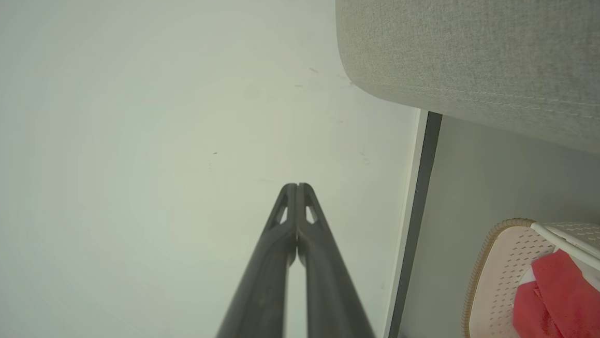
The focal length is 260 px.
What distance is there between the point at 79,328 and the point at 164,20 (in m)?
0.984

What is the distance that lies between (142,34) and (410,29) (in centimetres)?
54.1

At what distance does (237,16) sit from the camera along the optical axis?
0.532 m

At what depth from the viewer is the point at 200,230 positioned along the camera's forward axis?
70.7 centimetres

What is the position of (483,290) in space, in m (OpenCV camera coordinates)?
(0.314, 0.206, 0.399)

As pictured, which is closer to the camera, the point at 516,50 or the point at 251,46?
the point at 516,50

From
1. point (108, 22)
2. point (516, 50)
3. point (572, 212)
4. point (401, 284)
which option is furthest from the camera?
point (401, 284)

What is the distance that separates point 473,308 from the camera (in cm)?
41.4

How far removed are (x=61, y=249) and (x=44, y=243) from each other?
46mm

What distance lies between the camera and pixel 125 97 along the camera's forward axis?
565 mm

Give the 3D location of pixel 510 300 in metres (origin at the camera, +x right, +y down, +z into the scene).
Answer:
(0.373, 0.231, 0.406)

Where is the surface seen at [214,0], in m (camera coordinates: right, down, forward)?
(-0.170, -0.334, 0.517)

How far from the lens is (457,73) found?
18.1 centimetres

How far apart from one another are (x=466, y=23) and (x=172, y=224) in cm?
74.2

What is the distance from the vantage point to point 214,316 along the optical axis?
82.5 centimetres

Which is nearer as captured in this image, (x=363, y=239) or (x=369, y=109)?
(x=369, y=109)

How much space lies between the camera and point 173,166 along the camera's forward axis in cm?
63.2

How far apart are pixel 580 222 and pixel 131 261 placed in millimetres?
1010

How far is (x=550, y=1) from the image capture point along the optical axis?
0.105 metres

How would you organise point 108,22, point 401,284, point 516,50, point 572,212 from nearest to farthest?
point 516,50 < point 572,212 < point 108,22 < point 401,284

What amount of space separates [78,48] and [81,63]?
28 mm

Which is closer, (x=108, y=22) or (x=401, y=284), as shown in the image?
(x=108, y=22)

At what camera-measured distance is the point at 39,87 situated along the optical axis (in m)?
0.534
